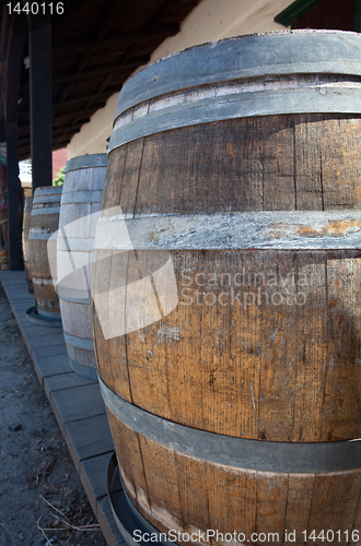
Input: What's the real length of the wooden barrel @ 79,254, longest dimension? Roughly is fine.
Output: Roughly 0.9 meters
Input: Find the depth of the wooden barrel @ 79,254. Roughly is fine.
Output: Roughly 1.9 meters
